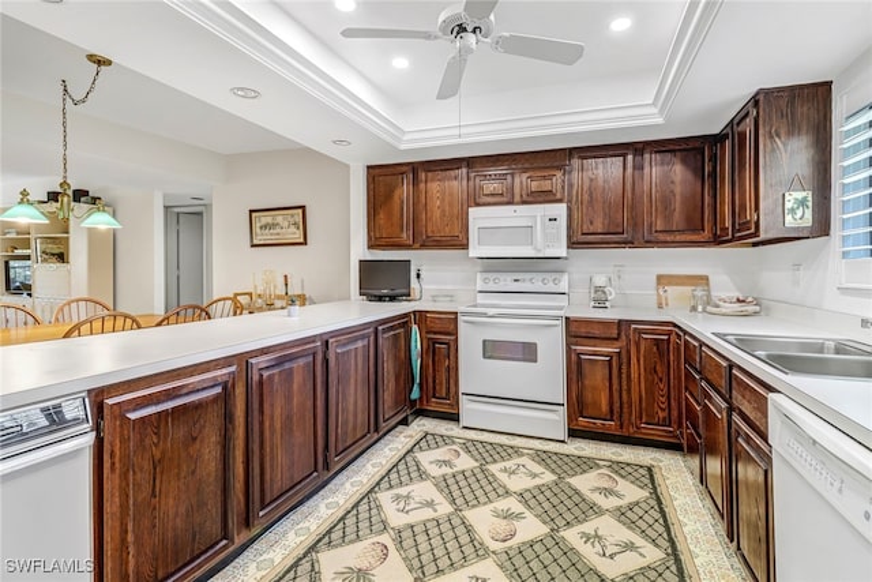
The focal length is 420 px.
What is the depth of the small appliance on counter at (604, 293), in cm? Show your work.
Edges: (602, 274), (602, 308)
Physical size ≈ 26.8 cm
Size in pixels = 308 - 274 = 34 px
Distance from the camera = focal length · physical size / size in pixels = 420 · 26.8 / 34 = 331.1 cm
